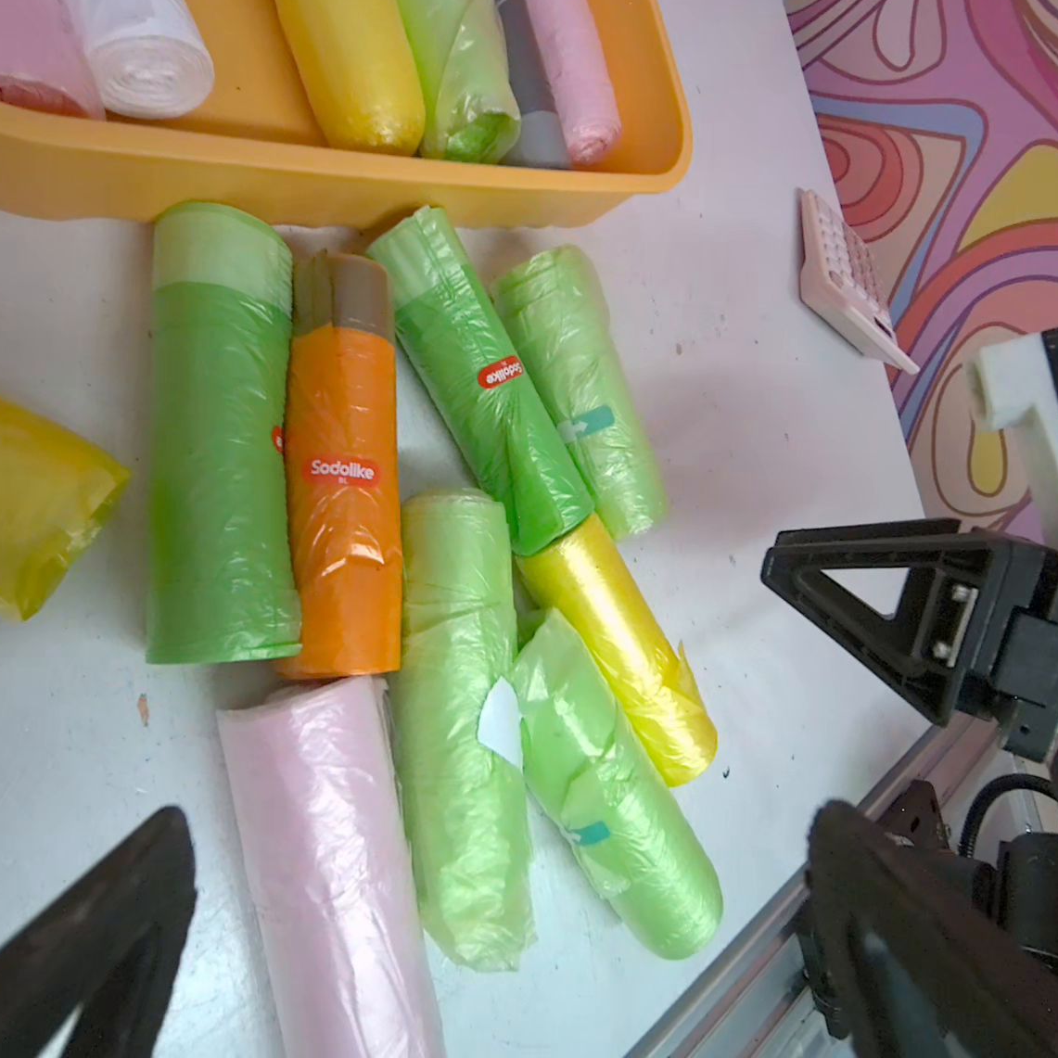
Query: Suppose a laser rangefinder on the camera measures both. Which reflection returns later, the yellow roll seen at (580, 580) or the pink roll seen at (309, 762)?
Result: the yellow roll
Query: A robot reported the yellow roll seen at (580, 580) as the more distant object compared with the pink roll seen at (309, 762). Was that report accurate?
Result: yes
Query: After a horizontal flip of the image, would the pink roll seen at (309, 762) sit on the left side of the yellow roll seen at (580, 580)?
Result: no
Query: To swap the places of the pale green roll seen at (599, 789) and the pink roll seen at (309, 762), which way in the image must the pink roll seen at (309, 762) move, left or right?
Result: right
